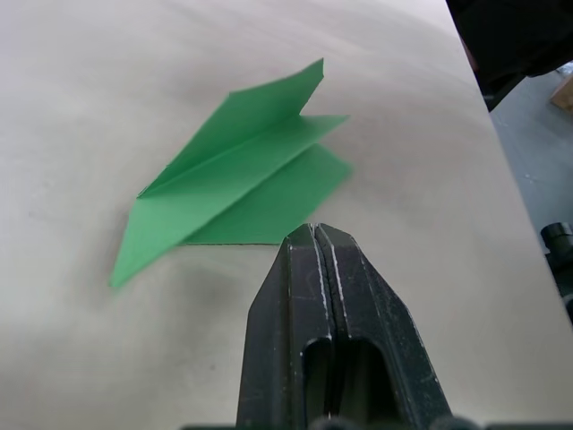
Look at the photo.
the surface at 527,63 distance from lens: 853 mm
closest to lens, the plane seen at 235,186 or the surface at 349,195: the plane seen at 235,186
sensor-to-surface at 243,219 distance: 160 mm
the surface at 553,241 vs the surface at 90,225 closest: the surface at 90,225
